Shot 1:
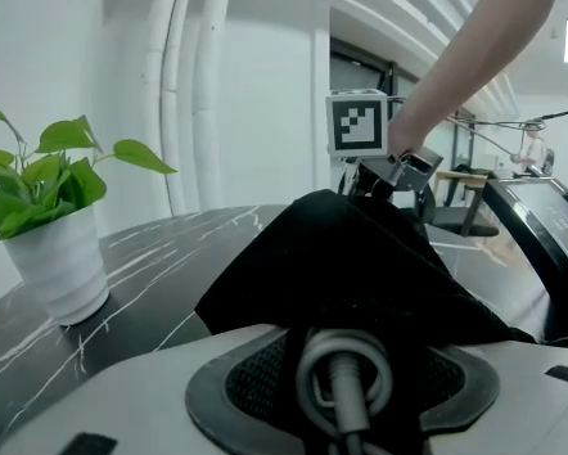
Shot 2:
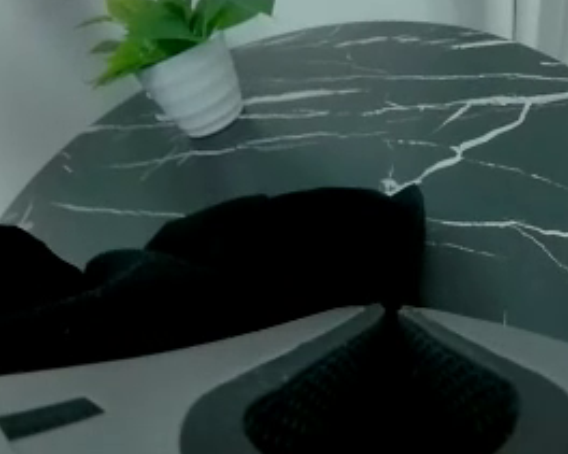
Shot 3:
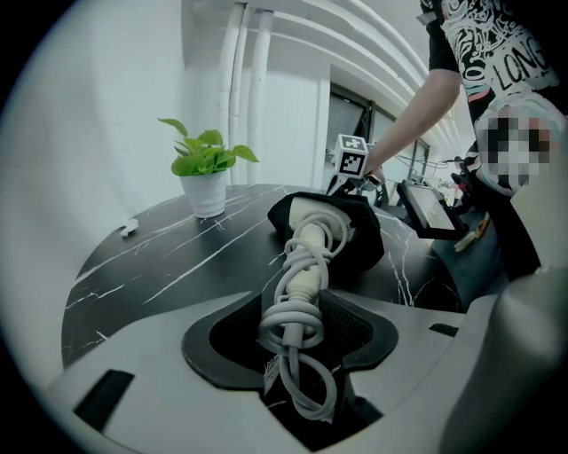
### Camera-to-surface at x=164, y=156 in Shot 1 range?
Close to 61.7 cm.

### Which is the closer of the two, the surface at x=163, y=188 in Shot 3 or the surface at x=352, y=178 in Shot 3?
Pretty sure it's the surface at x=352, y=178 in Shot 3.

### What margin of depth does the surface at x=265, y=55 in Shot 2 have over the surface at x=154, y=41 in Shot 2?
About 20.2 cm.

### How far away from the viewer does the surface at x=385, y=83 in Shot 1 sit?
I'd estimate 136.1 cm.

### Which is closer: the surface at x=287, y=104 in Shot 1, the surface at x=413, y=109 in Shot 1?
Going with the surface at x=413, y=109 in Shot 1.

